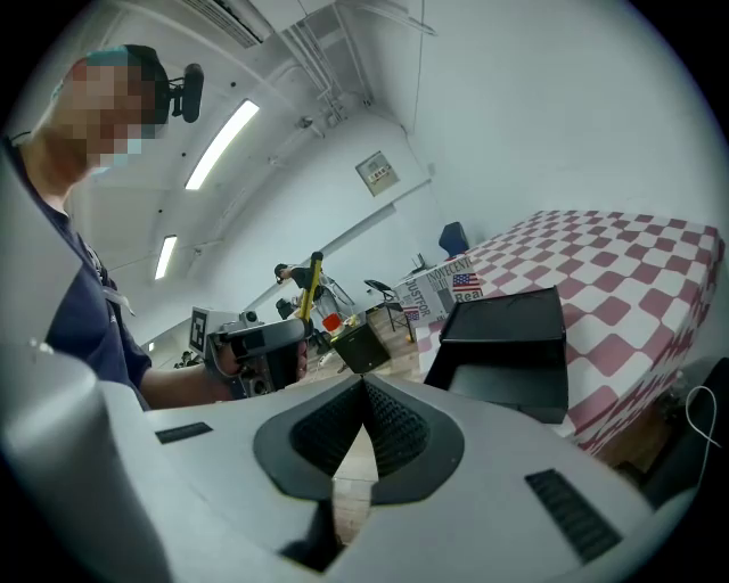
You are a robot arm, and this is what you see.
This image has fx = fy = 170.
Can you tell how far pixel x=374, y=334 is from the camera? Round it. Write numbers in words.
five feet
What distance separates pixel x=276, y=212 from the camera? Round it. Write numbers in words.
nine feet
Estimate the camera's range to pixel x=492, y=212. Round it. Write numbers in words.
four feet
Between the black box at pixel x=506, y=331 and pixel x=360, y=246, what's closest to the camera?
the black box at pixel x=506, y=331
